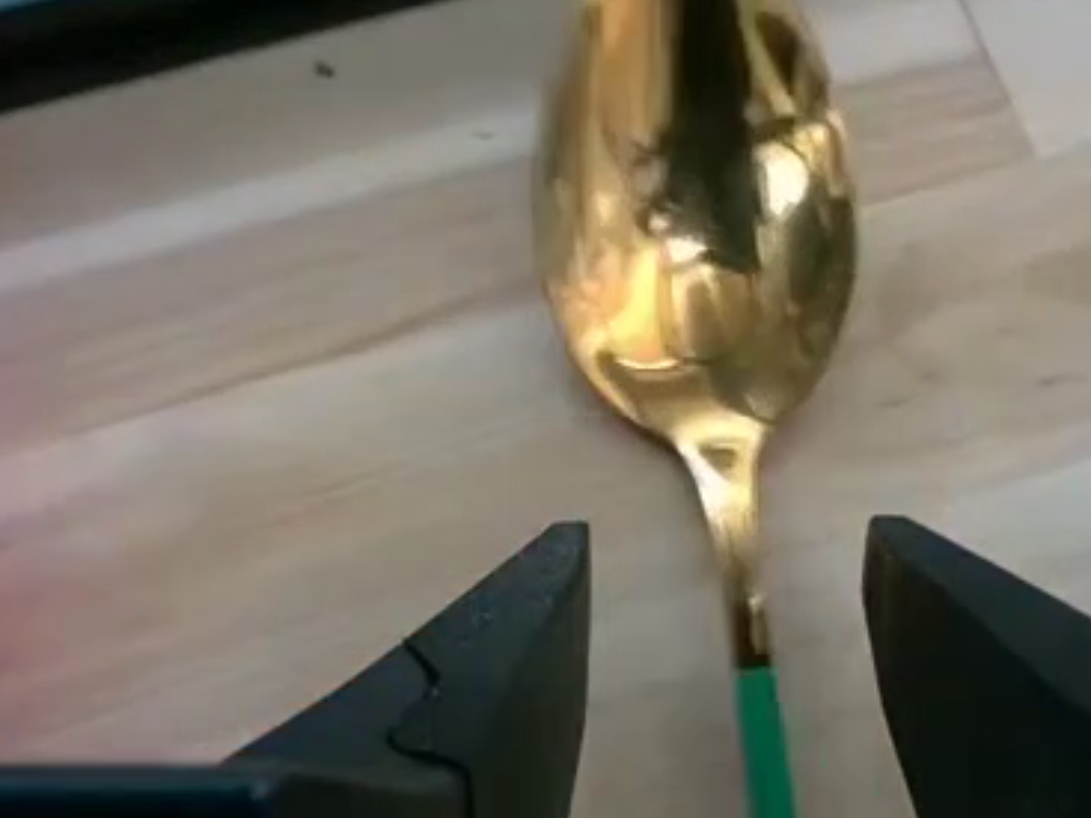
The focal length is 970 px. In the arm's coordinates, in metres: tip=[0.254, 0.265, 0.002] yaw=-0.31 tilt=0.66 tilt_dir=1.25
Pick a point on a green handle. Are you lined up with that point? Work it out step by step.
Green handle: at (759, 697)
Where the gripper would land, going straight down: (730, 565)
Offset right in the picture ≈ 0.003 m
Offset up in the picture ≈ -0.015 m
Picture right, in the arm's axes = (cos(yaw), sin(yaw)) = (cos(-0.31), sin(-0.31)) = (0.952, -0.305)
Picture up, in the arm's axes = (-sin(yaw), cos(yaw)) = (0.305, 0.952)
Move = offset right × picture right + offset up × picture up = 0.003 × (0.952, -0.305) + (-0.015) × (0.305, 0.952) = (-0.002, -0.015) m
Goal = tip + move = (0.254, 0.265) + (-0.002, -0.015) = (0.252, 0.250) m
Length of the move = √((-0.002)² + (-0.015)²) = 0.015 m
Lined up (within 0.02 m)? 0.015 < 0.02, so yes
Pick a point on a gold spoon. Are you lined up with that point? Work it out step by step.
Gold spoon: at (691, 168)
Where the gripper would land, going straight down: (730, 565)
Offset right in the picture ≈ -0.005 m
Offset up in the picture ≈ 0.045 m
Picture right, in the arm's axes = (cos(yaw), sin(yaw)) = (cos(-0.31), sin(-0.31)) = (0.952, -0.305)
Picture up, in the arm's axes = (-sin(yaw), cos(yaw)) = (0.305, 0.952)
Move = offset right × picture right + offset up × picture up = -0.005 × (0.952, -0.305) + 0.045 × (0.305, 0.952) = (0.009, 0.044) m
Goal = tip + move = (0.254, 0.265) + (0.009, 0.044) = (0.263, 0.309) m
Length of the move = √(0.009² + 0.044²) = 0.045 m
Lined up (within 0.02 m)? 0.045 ≥ 0.02, so no
